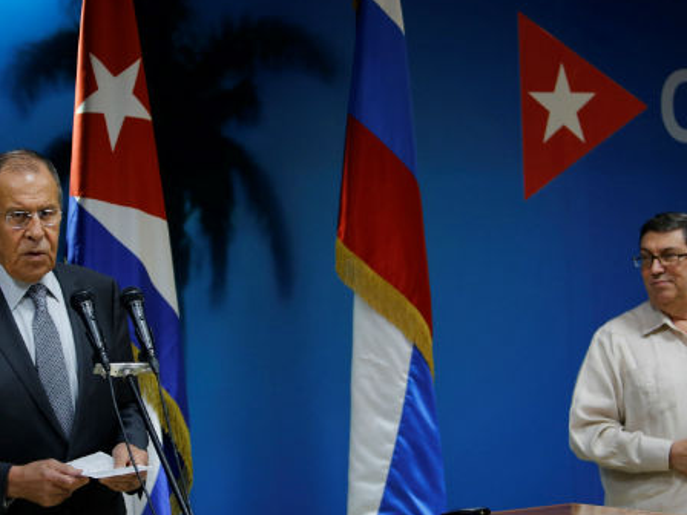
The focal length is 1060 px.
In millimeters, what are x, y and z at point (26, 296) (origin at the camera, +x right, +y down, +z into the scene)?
(-739, 91, 2480)

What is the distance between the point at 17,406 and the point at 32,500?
0.22 meters

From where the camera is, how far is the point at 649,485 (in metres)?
3.19

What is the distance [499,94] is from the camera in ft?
15.3

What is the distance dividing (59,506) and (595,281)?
2.98 metres

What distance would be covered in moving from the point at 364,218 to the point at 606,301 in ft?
5.23

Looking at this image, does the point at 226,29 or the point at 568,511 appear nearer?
the point at 568,511

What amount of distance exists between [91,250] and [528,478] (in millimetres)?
2203

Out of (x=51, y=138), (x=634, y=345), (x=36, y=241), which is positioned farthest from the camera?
(x=51, y=138)

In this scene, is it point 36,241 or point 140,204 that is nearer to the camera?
point 36,241

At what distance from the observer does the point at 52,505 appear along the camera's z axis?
225cm

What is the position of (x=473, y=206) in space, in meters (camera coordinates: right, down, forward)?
(0.57, -0.22, 4.60)

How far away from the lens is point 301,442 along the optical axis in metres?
4.30

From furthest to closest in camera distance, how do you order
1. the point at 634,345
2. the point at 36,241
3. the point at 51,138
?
the point at 51,138, the point at 634,345, the point at 36,241

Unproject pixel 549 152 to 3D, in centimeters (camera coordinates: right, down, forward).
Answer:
(92, -47, 470)

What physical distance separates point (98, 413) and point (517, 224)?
2637 mm

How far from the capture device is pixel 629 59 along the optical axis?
4.82m

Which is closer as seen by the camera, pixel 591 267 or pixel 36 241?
pixel 36 241

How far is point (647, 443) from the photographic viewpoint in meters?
3.11

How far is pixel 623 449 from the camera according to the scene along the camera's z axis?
313 cm

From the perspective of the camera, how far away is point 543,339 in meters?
4.65

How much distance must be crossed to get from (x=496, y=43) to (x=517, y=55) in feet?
0.37

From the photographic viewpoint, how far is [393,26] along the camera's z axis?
12.3ft
